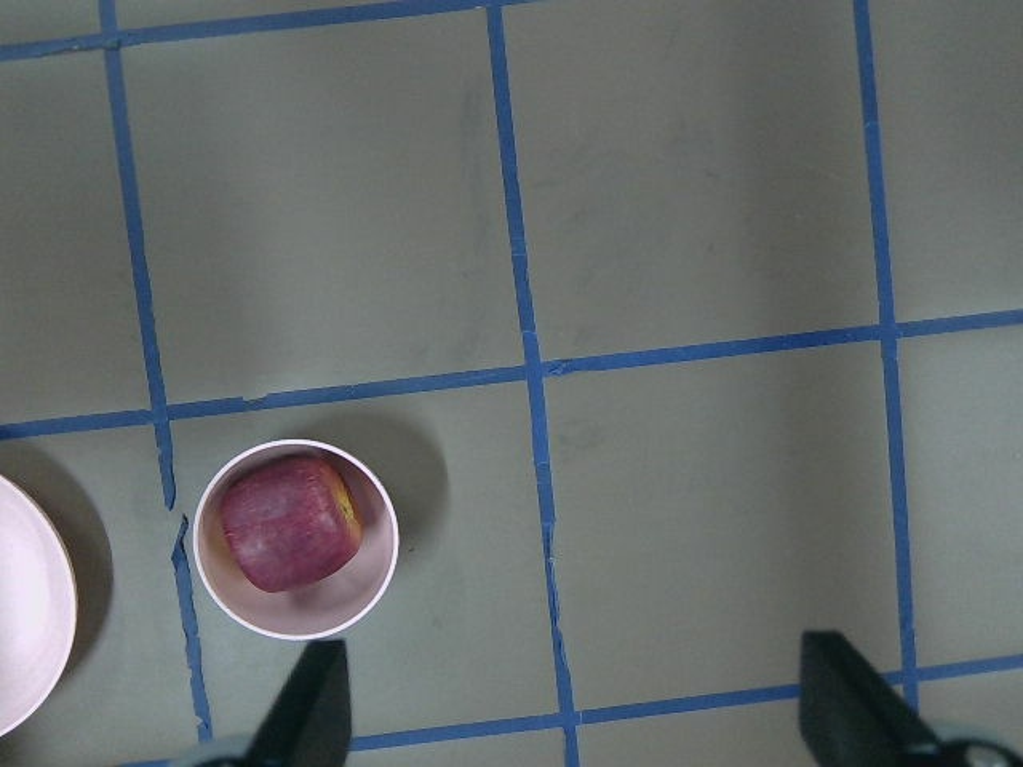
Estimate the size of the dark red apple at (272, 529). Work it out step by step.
Physical size ≈ 7.3 cm
Opposite edges: (229, 546), (351, 499)
Size in the image = √((351 − 229)² + (546 − 499)²) = 131 px
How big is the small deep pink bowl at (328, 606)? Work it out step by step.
Physical size ≈ 12.0 cm
Opposite edges: (192, 540), (397, 540)
Size in the image = 397 − 192 = 205 px
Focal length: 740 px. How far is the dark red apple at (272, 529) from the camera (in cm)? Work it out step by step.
Depth = focal length × physical size / size in the image = 740 × 7.3 / 131 = 41.2 cm
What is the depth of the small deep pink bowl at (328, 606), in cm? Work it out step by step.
Depth = focal length × physical size / size in the image = 740 × 12.0 / 205 = 43.3 cm
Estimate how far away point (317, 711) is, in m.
0.12
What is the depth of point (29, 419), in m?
0.47
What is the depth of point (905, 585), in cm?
50.1
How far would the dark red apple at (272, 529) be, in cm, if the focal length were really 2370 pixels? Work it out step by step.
Depth = focal length × physical size / size in the image = 2370 × 7.3 / 131 = 132.1 cm
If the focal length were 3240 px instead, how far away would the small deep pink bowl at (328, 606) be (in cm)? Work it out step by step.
Depth = focal length × physical size / size in the image = 3240 × 12.0 / 205 = 189.7 cm
